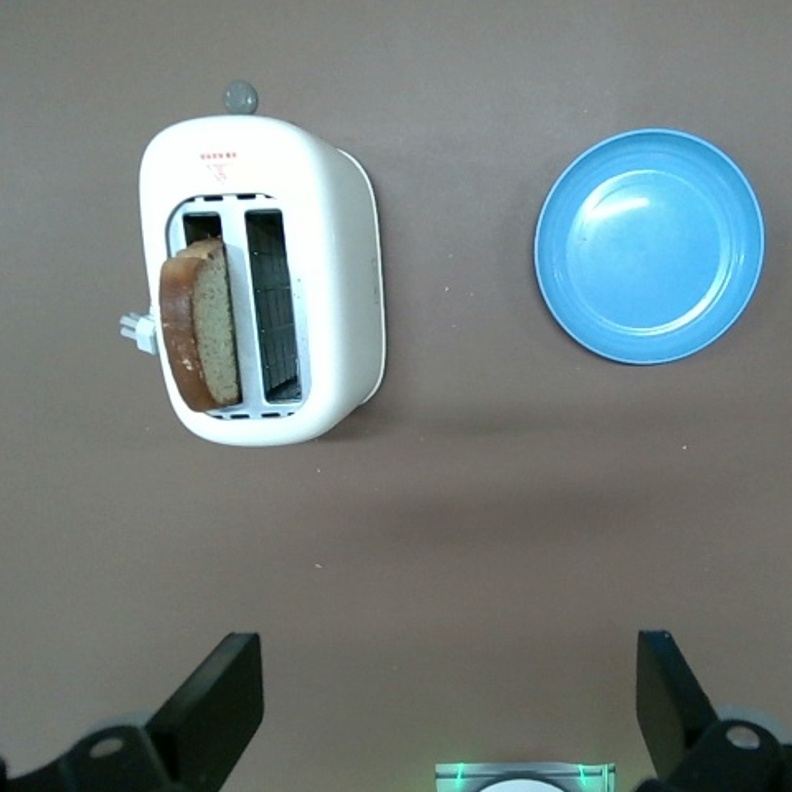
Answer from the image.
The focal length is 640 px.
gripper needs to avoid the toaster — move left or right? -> Right
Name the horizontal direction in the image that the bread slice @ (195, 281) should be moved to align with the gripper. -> Right
